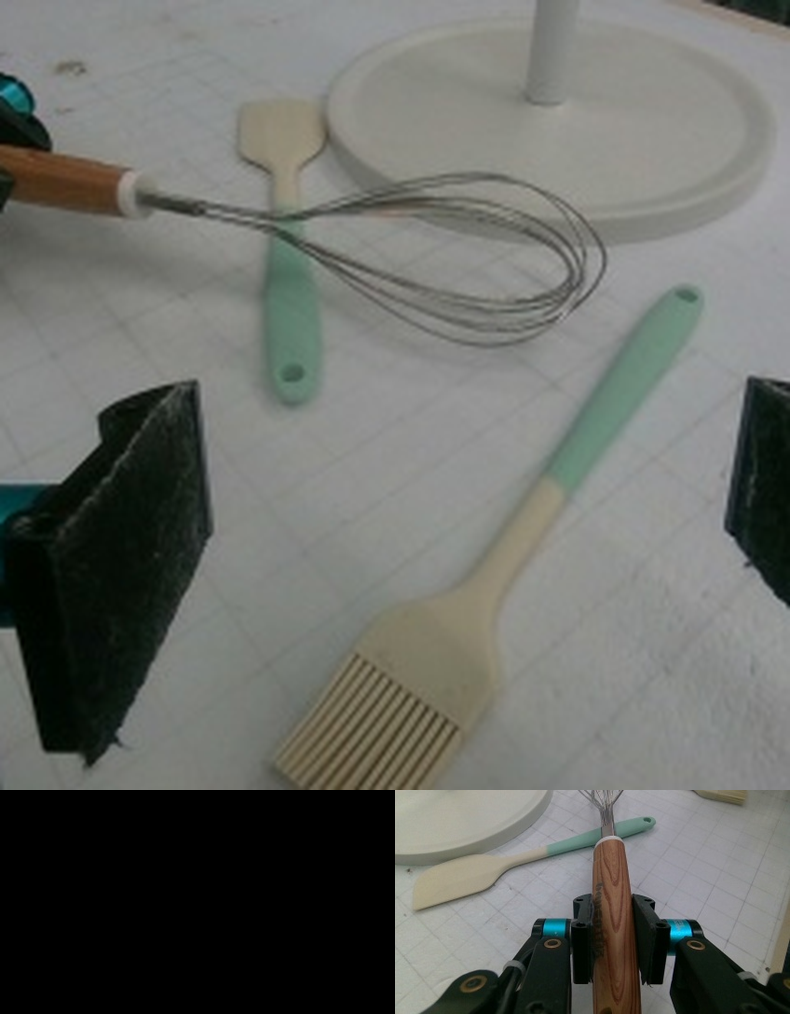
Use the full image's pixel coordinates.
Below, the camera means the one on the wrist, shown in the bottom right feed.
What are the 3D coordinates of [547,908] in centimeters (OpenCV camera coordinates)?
(-3.3, 0.5, 14.8)

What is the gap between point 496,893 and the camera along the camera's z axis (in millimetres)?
155

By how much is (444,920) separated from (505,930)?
4.6cm

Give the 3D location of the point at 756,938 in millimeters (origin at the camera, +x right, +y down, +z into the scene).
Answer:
(112, 26, 137)

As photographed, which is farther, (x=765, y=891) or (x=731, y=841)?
(x=731, y=841)

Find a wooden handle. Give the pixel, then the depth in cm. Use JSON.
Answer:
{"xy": [614, 893], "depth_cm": 8.9}

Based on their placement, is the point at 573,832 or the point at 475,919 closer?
the point at 475,919

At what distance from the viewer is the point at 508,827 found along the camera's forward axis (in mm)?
177

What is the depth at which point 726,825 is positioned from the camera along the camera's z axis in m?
0.195

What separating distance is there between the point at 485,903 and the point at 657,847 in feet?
0.491

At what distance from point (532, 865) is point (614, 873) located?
0.097m

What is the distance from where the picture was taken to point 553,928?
75mm

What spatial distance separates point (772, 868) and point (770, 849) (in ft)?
0.078

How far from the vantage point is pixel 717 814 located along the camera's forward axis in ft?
0.668

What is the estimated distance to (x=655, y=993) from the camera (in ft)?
0.387

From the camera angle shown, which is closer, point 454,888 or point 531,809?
point 454,888

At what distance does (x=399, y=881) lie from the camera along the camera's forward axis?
6.32 inches

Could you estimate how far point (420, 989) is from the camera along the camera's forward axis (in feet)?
0.395
